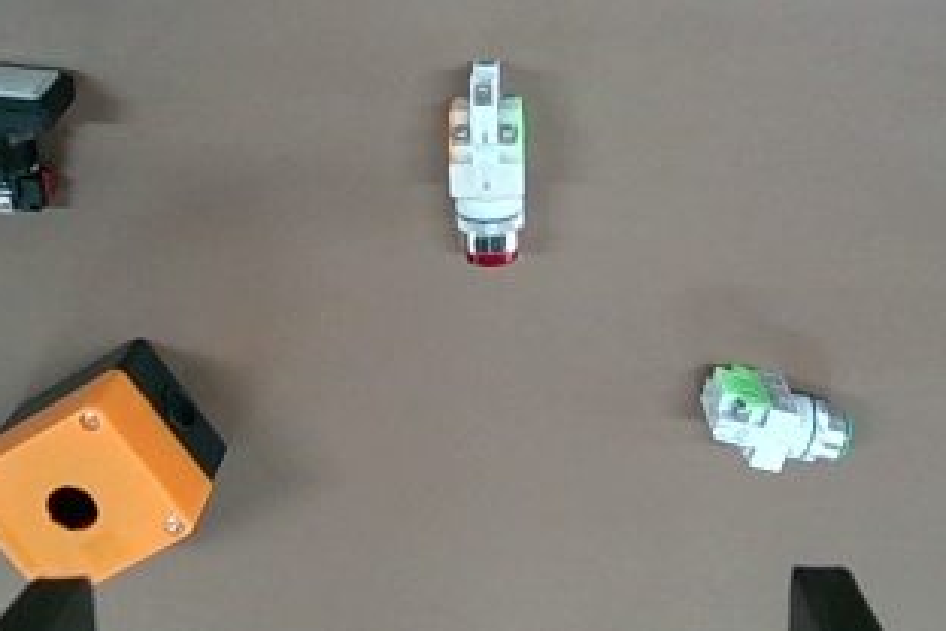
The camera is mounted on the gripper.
Operator: Any idea how wide the red button is?
Robot: Approximately 3.2 cm
Operator: Using depth, how far is the orange box at (89, 462) from the red button at (486, 168)?
Robot: Approximately 20.4 cm
Operator: Quick question, how long is the green-capped white switch?
Robot: Approximately 6.8 cm
Operator: Planning a pinch grasp on the green-capped white switch: how wide is it?
Robot: Approximately 4.0 cm
Operator: Sanity check: how long is the red button really?
Robot: Approximately 8.5 cm
